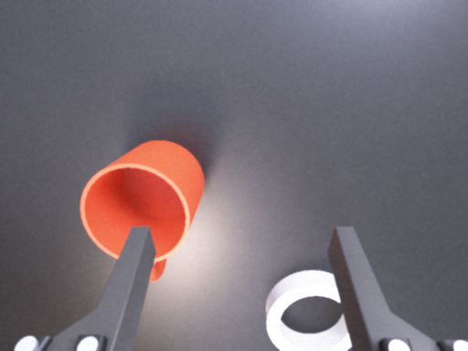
Q: If the end effector travels 7 in straight along where it's pointed, does it stop short of the roll of tape at (293,292)? Return a boolean.
A: False
Q: If the end effector travels 10 in straight along where it's pointed, does it stop short of the mug at (144,199)? Return a boolean.
A: False
Q: If the end effector travels 16 in straight along where it's pointed, does it stop short of the spot at (17,154)? Return a boolean.
A: False
Q: If the end effector travels 4 in straight along where it's pointed, does it stop short of the spot at (331,190)? Return a boolean.
A: True
